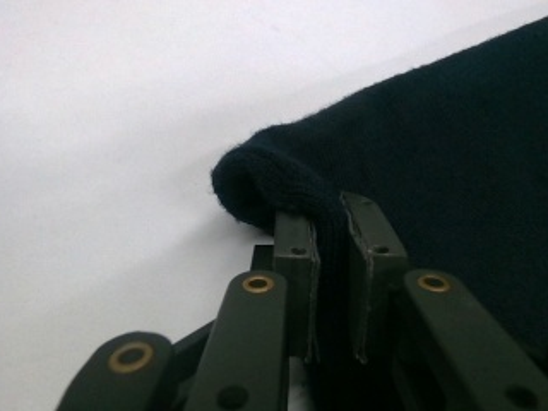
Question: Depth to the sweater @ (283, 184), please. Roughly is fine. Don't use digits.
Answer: Four inches

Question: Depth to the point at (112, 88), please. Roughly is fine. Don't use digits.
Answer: Six inches

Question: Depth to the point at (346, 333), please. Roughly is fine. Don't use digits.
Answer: Three inches

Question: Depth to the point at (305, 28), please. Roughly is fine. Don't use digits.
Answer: Seven inches

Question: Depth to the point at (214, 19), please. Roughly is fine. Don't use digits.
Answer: Seven inches

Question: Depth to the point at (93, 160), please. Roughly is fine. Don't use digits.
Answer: Five inches

